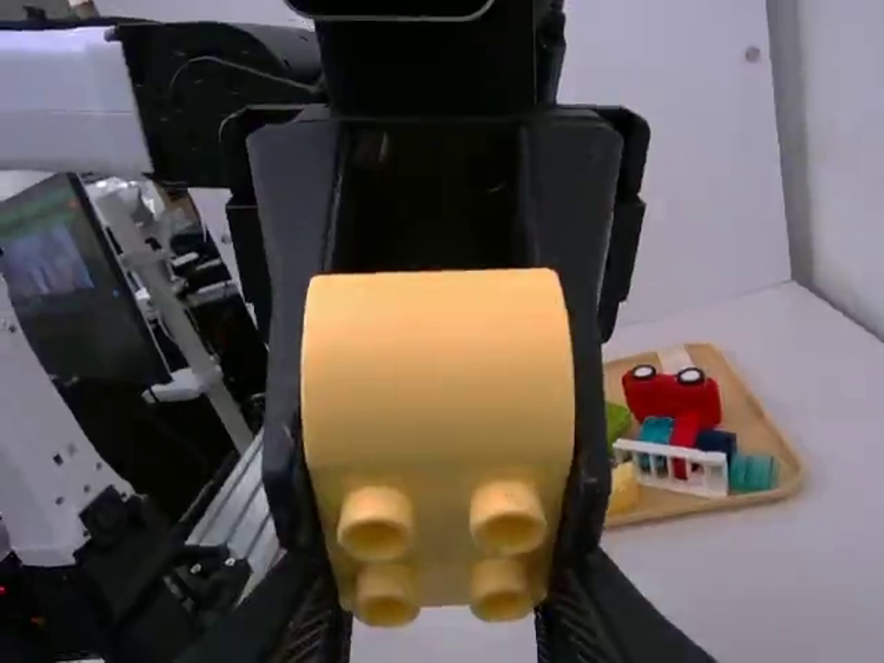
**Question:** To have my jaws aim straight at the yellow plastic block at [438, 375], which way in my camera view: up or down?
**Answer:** Up.

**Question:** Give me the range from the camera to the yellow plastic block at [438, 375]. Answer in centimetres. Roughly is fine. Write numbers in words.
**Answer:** Six centimetres.

